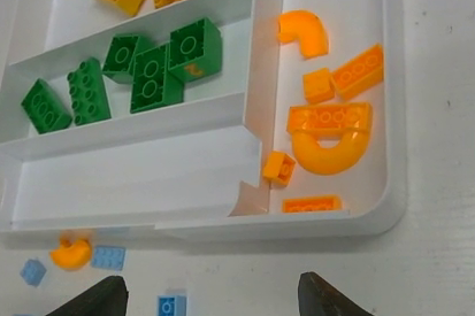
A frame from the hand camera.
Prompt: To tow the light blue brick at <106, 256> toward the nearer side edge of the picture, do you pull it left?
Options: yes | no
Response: yes

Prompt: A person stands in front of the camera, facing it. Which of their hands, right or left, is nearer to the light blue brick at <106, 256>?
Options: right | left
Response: right

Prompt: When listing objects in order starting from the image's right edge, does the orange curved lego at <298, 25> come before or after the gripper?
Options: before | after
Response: before

